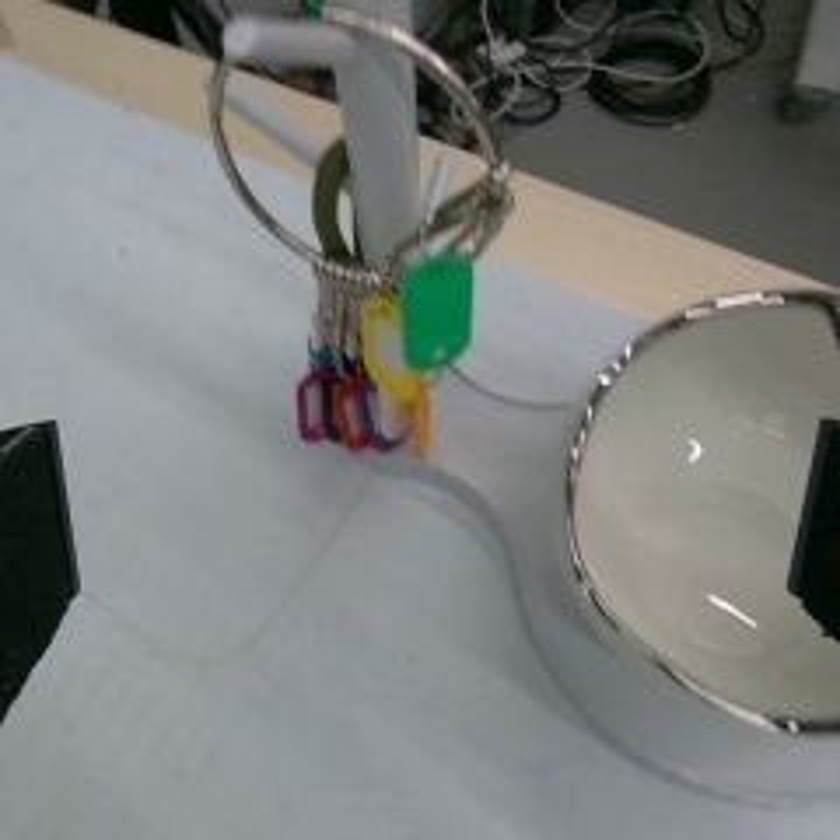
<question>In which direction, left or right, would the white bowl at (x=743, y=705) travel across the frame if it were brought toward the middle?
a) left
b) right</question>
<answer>a</answer>
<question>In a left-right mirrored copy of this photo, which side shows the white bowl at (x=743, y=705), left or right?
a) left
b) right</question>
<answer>a</answer>
